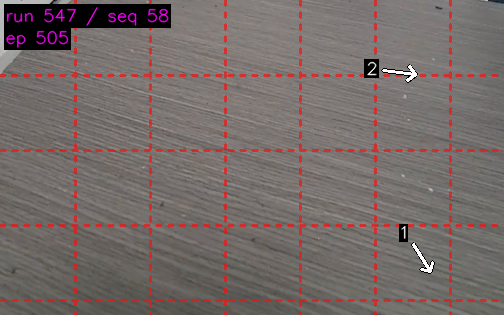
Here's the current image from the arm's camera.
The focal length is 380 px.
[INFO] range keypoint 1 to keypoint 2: 15.2 centimeters.
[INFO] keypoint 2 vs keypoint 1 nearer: Keypoint 1.
